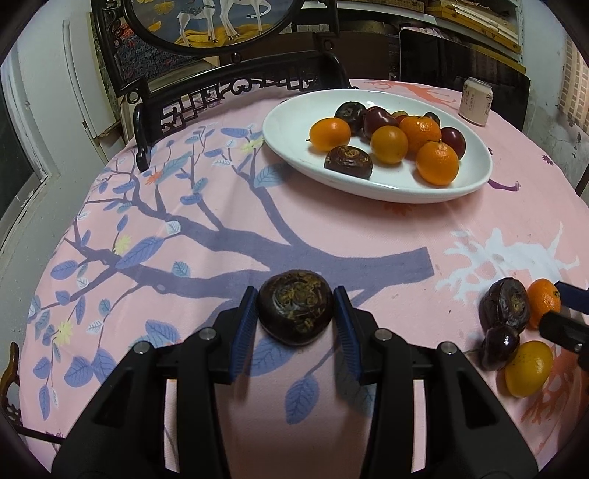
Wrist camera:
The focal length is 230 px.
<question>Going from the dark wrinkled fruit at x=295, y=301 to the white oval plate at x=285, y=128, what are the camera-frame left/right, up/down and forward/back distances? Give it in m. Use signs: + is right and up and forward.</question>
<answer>(-0.01, 0.15, 0.13)</answer>
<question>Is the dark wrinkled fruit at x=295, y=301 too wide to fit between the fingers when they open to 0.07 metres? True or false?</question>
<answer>false</answer>
